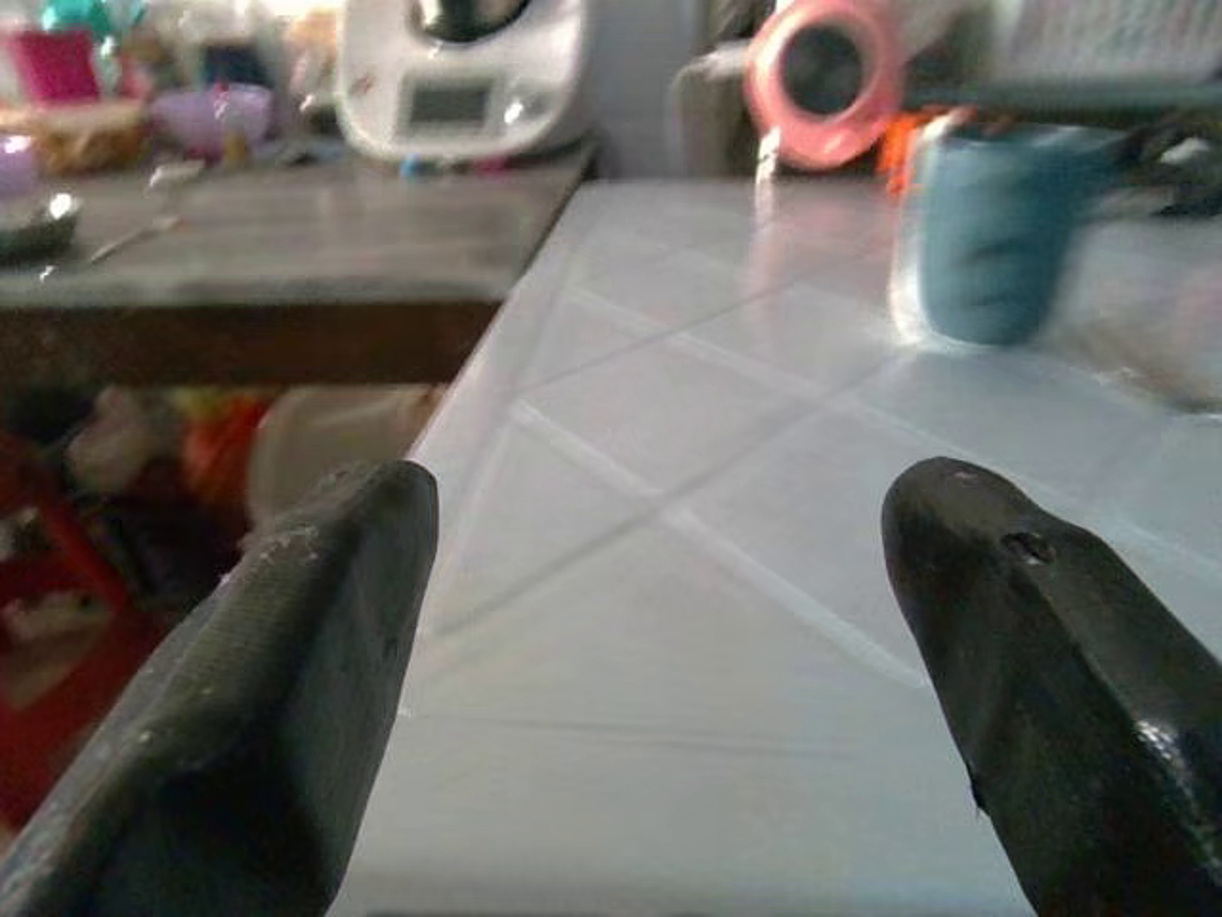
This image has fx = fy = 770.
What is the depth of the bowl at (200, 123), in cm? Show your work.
Real size ≈ 13.1 cm
Opposite edges: (160, 127), (270, 117)
Size in pixels = √((270 - 160)² + (127 - 117)²) = 110 px
Depth = focal length × real size / size in pixels = 770 × 13.1 / 110 = 91.7 cm
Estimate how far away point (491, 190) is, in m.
0.771
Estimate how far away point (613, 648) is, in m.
0.201
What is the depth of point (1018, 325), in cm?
36.2
